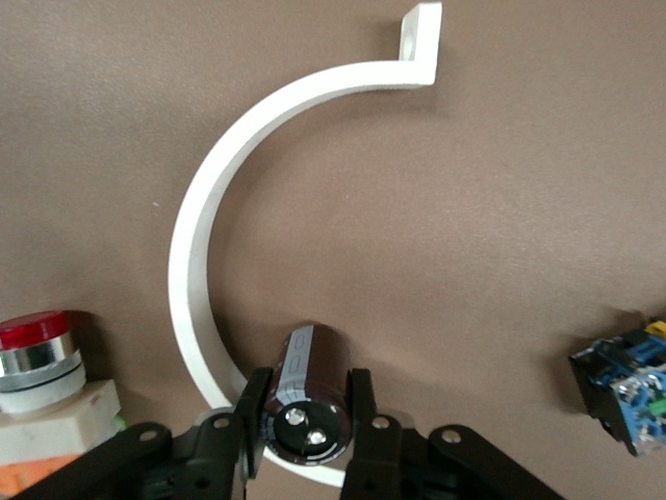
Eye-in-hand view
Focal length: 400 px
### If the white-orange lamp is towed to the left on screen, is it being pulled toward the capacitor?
No.

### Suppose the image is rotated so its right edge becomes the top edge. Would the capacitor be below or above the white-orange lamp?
Above.

